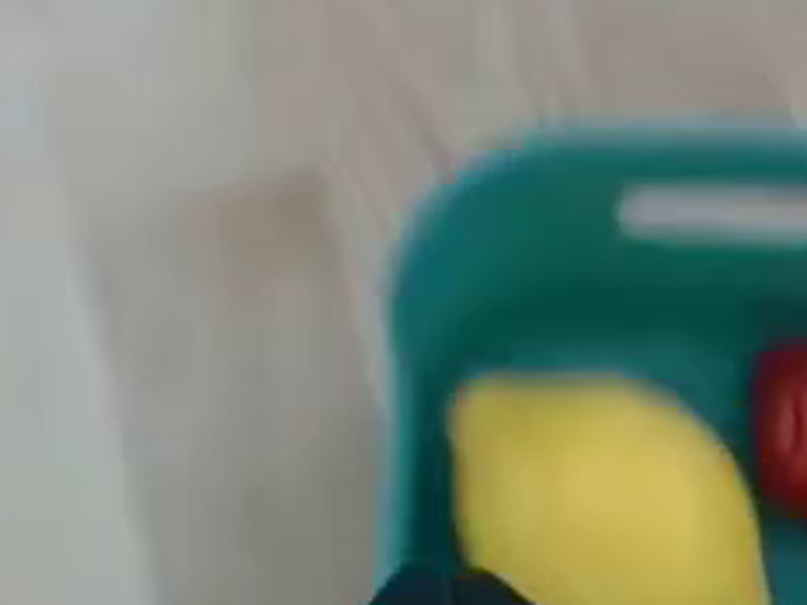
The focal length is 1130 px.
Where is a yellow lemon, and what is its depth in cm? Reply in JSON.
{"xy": [603, 505], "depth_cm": 16.1}
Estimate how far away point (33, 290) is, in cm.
22.0
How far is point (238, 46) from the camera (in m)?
0.231
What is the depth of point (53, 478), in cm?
21.1
